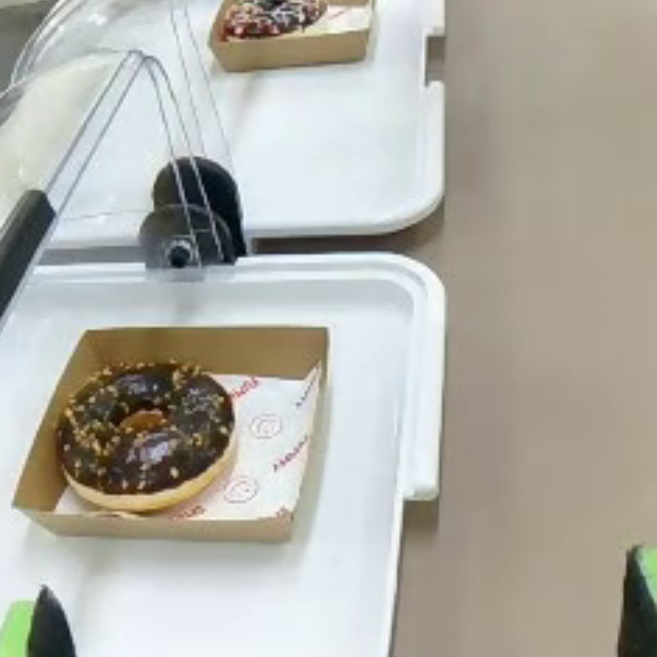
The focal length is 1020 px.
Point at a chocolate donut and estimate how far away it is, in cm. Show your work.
Position in the image: (149, 426)
Edges: (60, 437), (233, 437)
Size in the image = 233 - 60 = 173 px
Actual size ≈ 8.9 cm
Distance = focal length · actual size / size in the image = 1020 · 8.9 / 173 = 52.5 cm
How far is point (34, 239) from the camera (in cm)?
35.9
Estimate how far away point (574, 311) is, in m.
0.571
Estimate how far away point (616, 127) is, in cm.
71.4
